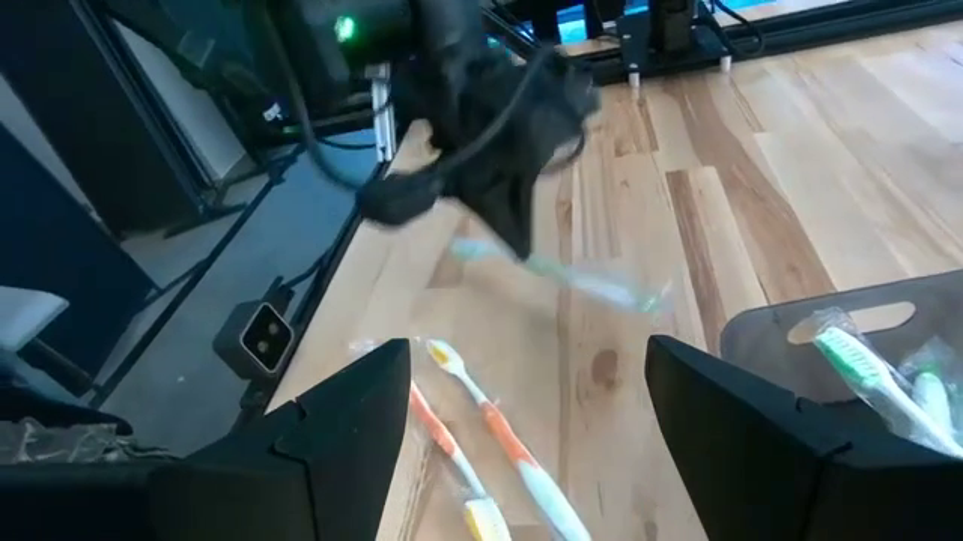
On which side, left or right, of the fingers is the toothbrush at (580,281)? Right
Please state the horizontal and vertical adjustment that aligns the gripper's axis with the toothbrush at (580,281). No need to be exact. Right by 0.06 metres; down by 0.09 metres
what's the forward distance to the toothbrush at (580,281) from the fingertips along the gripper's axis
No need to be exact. 0.26 metres
